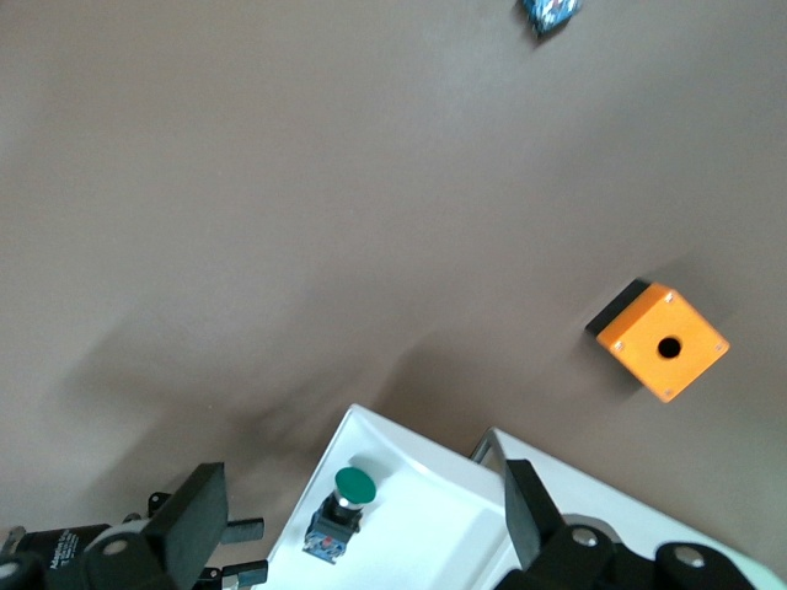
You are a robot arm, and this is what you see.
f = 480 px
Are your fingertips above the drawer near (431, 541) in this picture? yes
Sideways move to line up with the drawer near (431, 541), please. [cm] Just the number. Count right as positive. 4.5
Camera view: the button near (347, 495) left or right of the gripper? left
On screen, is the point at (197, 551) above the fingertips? no
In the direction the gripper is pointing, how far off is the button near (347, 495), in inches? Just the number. 8.4
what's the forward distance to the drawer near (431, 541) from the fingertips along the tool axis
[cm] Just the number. 24.7
